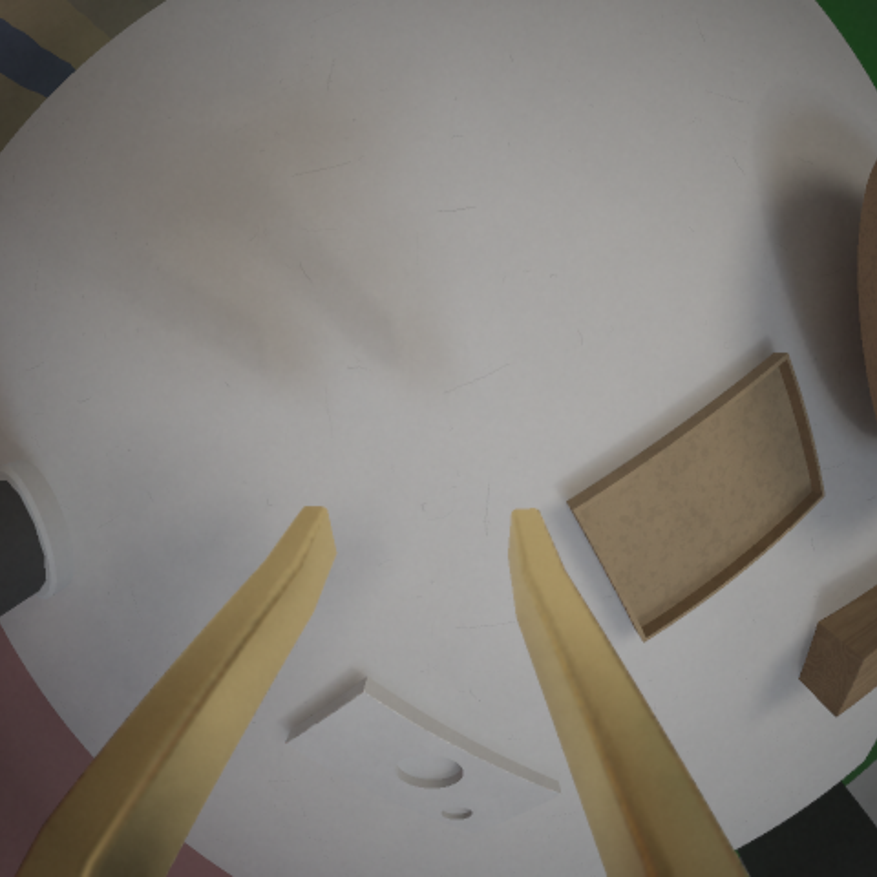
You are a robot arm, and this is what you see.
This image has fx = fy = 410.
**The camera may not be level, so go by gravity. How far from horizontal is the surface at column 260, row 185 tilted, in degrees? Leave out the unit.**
0

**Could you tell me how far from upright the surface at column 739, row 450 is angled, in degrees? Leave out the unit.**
90

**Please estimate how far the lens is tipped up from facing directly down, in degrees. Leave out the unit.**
10

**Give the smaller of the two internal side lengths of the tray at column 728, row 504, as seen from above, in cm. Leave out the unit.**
7.6

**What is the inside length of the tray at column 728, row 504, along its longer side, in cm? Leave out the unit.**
11.7

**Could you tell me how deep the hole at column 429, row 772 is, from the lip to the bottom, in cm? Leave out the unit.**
0.7

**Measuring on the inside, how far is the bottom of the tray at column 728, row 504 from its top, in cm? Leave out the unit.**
0.8

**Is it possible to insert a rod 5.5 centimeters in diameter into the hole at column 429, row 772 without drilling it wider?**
No.

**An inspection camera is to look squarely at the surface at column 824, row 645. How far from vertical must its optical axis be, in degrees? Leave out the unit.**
90

